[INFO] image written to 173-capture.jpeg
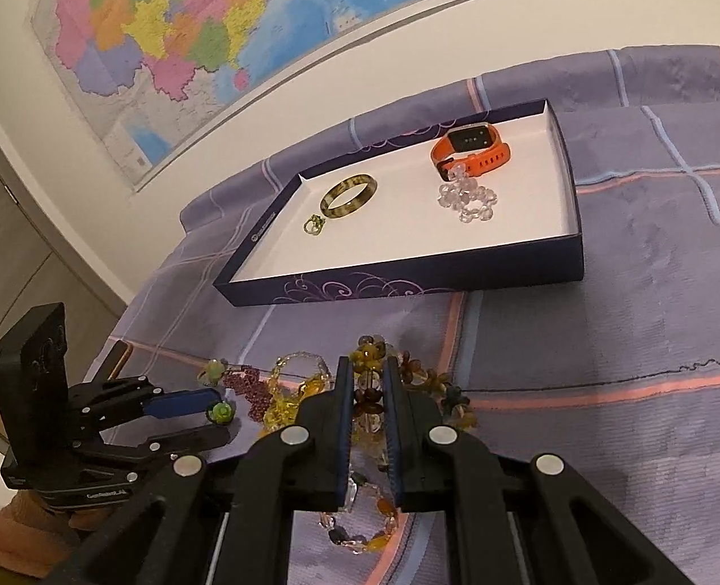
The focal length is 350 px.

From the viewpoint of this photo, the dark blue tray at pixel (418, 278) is 19.9cm away.
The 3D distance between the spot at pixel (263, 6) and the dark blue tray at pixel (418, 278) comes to 41.0cm.
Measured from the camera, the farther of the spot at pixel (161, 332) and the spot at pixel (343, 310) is the spot at pixel (161, 332).
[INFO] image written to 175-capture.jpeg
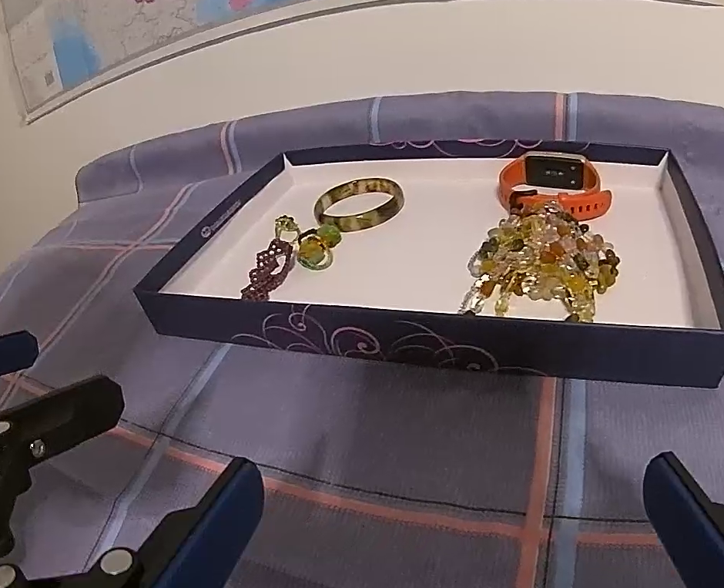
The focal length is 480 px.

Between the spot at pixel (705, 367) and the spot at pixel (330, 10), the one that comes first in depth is the spot at pixel (705, 367).
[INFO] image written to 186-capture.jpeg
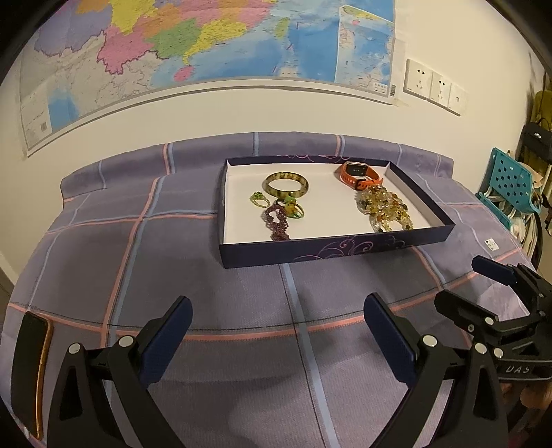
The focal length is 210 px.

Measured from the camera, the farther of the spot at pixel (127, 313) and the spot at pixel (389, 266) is the spot at pixel (389, 266).
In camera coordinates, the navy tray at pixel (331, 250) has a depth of 19.7cm.
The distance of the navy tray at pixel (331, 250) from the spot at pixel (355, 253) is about 3.1cm.
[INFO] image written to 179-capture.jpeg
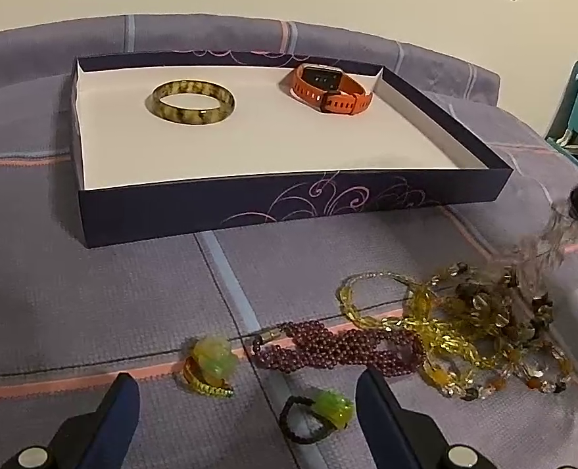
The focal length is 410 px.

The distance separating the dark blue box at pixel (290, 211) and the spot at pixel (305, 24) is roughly 31.5cm.
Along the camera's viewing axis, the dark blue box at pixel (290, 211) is 20.9cm out.
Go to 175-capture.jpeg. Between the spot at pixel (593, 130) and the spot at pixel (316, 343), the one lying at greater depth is the spot at pixel (593, 130).
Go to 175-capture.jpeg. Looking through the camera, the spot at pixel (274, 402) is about 20.4cm away.
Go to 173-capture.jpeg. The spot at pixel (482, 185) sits 25.1cm from the camera.
